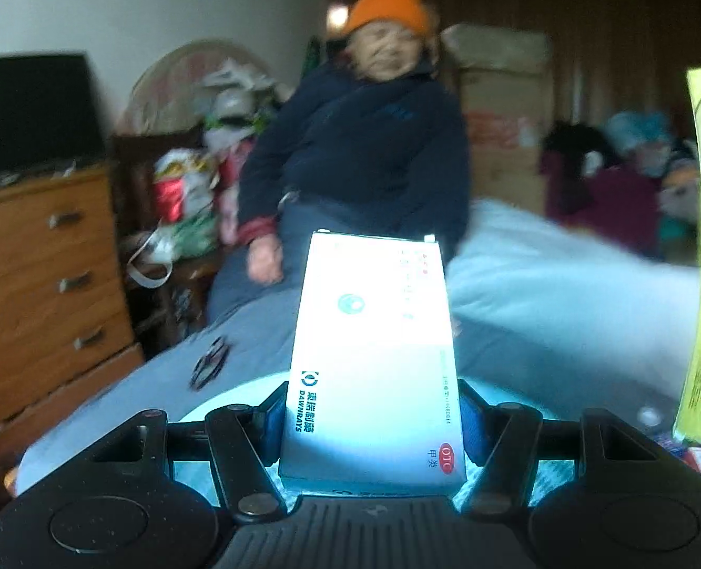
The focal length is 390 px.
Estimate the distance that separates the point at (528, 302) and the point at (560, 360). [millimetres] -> roughly 128 mm
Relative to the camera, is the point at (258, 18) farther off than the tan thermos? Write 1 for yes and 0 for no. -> not in view
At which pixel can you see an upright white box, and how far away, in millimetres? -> (370, 354), 125 mm
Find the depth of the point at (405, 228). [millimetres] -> roughly 863 mm
